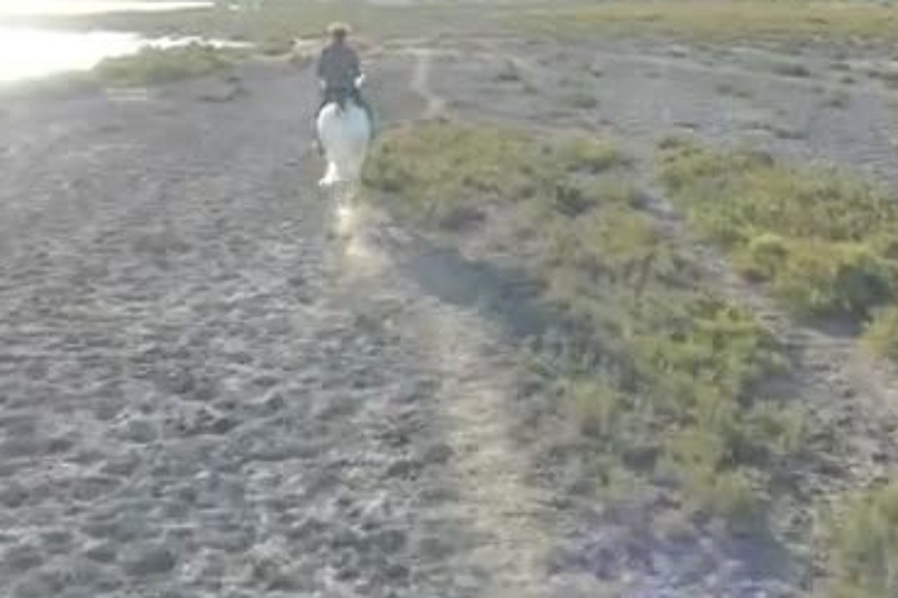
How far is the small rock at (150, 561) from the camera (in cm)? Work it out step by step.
Endpoints: (128, 565), (177, 559)
Real span ≈ 32.4 cm
Span in the image = sqrt((177 - 128)^2 + (565 - 559)^2) = 49 px
Focal length ≈ 1340 px
Depth = focal length * real span / span in the image = 1340 * 32.4 / 49 = 886.0 cm
